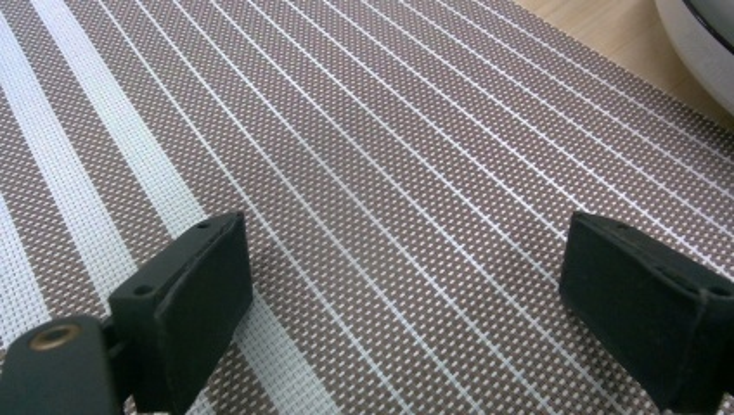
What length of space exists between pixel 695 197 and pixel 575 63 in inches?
2.51

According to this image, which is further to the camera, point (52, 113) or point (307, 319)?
point (52, 113)

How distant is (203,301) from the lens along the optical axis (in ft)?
0.22

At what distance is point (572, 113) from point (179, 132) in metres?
0.14

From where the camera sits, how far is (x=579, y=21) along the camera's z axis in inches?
6.15

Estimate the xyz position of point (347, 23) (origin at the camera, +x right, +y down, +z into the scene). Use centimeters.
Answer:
(-0.9, -7.7, 15.6)

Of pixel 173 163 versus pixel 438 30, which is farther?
pixel 438 30

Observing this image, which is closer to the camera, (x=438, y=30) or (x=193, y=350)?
(x=193, y=350)

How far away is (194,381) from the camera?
6.5cm

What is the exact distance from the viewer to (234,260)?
0.08m

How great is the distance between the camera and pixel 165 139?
12.8cm

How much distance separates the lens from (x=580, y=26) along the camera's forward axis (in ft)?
0.51

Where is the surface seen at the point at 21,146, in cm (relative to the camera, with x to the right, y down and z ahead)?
(-11.8, -2.1, 12.7)

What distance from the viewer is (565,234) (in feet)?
0.36

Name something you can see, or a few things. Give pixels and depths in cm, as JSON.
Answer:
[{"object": "woven mat", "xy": [364, 173], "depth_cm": 11.9}]

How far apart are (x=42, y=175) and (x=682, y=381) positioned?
0.17m

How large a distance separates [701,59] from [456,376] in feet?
0.40

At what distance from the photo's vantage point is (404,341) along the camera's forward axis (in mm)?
95
